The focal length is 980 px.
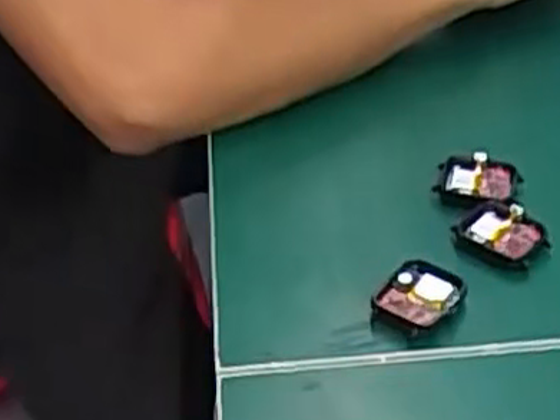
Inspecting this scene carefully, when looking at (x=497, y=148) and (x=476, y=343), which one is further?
(x=497, y=148)

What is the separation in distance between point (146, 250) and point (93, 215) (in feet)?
0.130

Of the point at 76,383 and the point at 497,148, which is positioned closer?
the point at 497,148

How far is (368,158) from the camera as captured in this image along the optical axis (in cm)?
59.0

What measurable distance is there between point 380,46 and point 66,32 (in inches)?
8.04

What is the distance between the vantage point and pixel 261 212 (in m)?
0.579

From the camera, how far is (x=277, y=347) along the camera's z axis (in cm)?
46.6

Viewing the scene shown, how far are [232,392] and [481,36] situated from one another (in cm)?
33.3

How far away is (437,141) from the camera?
562mm

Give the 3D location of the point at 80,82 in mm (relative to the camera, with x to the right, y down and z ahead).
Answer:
(-106, -68, 565)

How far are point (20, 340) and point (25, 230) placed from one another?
124 mm

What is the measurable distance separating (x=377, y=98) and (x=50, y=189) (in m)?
0.216

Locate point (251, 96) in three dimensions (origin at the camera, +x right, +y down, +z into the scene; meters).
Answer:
(-0.016, -0.067, 0.609)

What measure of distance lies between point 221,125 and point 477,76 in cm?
16.4

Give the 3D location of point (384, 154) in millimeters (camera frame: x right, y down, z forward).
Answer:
(62, -33, 582)

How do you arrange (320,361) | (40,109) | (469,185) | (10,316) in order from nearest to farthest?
(320,361)
(469,185)
(40,109)
(10,316)

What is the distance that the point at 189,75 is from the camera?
1.780 ft

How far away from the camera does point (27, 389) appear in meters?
0.816

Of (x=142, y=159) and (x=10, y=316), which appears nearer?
(x=142, y=159)

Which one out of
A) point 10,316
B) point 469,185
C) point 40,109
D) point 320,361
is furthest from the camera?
point 10,316

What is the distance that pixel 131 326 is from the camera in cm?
72.9

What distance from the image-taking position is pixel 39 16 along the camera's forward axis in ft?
1.819

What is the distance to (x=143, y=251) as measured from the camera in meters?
0.668
